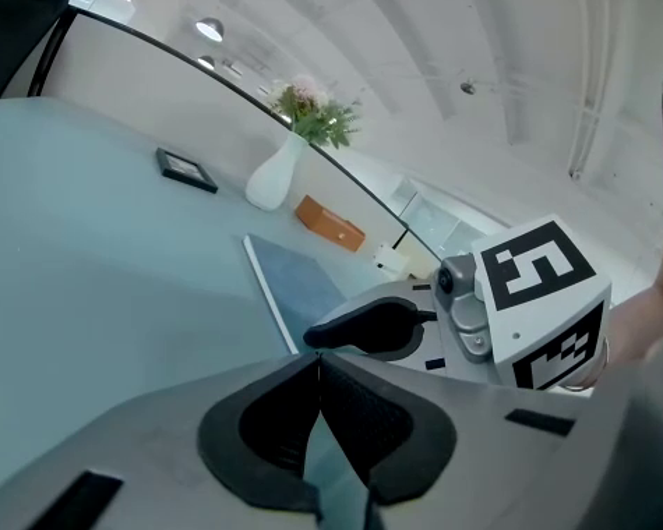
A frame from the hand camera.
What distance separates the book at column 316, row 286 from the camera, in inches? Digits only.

11.6

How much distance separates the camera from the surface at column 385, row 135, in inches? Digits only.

167.2

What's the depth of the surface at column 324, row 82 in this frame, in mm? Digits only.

4102

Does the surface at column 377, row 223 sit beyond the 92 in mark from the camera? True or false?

False

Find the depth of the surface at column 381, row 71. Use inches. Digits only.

124.7

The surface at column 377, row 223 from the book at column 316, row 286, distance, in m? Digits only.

0.942

